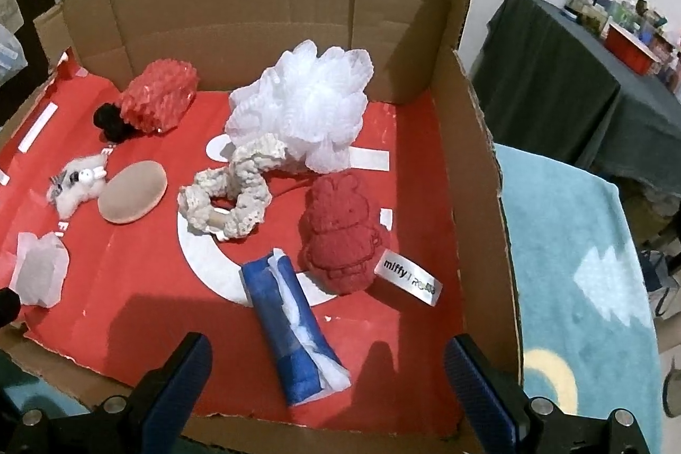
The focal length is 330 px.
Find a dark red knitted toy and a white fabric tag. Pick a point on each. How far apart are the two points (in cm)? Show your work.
Dark red knitted toy: pixel (341, 239), depth: about 15.8 cm
White fabric tag: pixel (409, 281), depth: about 14.8 cm
Offset in the image plane: about 3.6 cm
Depth offset = 15.8 - 14.8 = 1.0 cm
Total distance = sqrt(offset in the image plane^2 + depth offset^2) = sqrt(3.6^2 + 1.0^2) = 3.7 cm
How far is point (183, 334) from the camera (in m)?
0.16
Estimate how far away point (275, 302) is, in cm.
15.3
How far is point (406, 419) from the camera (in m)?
0.14
